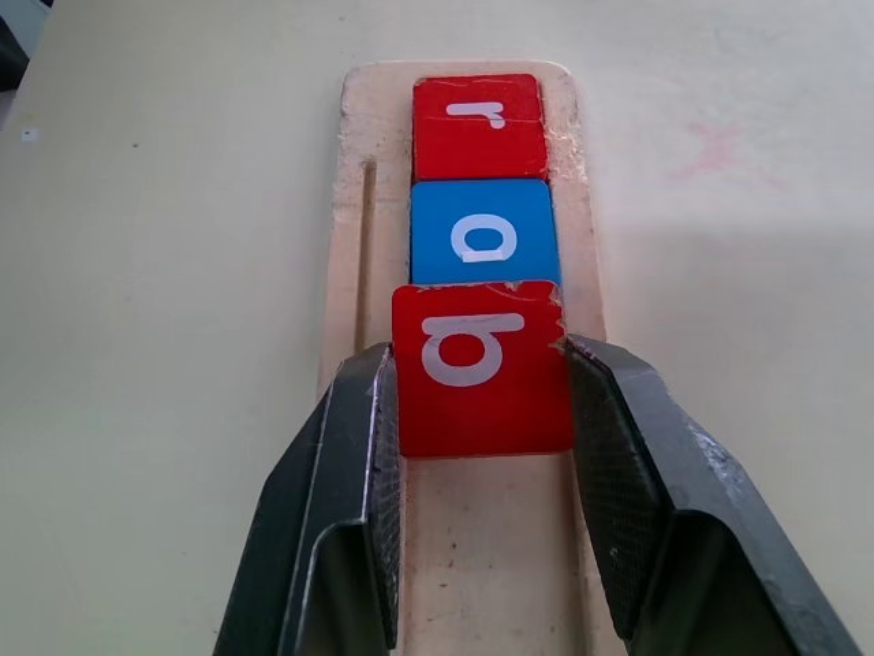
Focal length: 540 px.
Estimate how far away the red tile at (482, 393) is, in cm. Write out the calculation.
Real size ≈ 3.1 cm
Edges: (477, 285), (486, 454)
Apparent size = sqrt((486 - 477)^2 + (454 - 285)^2) = 169 px
Distance from the camera = focal length * real size / apparent size = 540 * 3.1 / 169 = 9.9 cm
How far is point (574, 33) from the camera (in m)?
0.153
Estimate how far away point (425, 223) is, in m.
0.111
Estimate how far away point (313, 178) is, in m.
0.136
